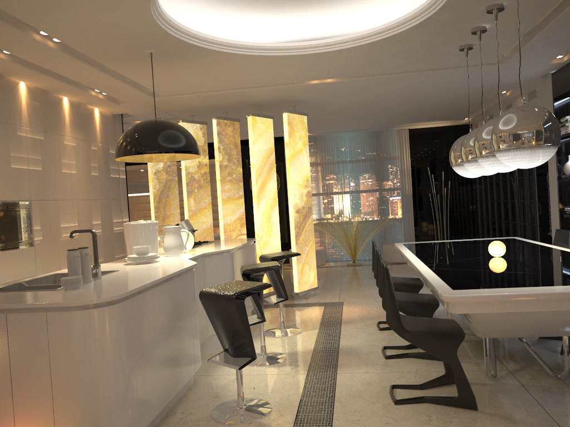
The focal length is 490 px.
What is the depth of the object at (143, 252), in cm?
385.1
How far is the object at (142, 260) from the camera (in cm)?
385.2
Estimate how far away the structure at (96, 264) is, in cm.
302.3
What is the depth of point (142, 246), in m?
3.83
